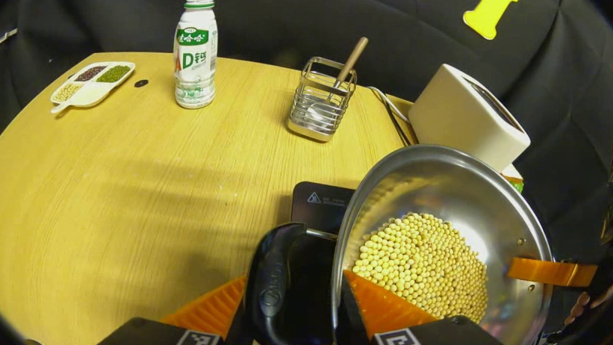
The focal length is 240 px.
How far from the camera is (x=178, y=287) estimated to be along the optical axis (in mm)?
175

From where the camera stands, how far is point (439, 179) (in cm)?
22.1

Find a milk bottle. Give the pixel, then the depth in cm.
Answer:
[195,52], 25.2 cm

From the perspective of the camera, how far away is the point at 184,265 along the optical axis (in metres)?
0.192

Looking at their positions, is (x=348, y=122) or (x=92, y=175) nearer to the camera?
(x=92, y=175)

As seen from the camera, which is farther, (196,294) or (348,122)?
(348,122)

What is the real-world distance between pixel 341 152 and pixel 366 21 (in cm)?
39.0

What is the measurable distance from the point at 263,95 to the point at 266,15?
0.799 feet

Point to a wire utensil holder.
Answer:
(322, 101)

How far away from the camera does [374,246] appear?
201 millimetres

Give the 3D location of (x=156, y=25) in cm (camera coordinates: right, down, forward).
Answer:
(-36.7, -41.3, 39.5)

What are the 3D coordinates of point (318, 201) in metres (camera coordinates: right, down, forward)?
(0.011, 0.032, 0.224)

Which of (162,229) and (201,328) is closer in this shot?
(201,328)

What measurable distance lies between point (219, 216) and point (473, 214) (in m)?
0.293

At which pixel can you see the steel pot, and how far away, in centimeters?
(452, 194), 23.1 centimeters

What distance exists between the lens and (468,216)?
0.773 ft

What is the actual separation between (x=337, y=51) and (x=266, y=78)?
0.200 m

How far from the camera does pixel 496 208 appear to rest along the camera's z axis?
216 millimetres

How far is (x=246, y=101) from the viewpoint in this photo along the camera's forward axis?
37.8cm

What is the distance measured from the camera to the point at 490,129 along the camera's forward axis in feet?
0.822
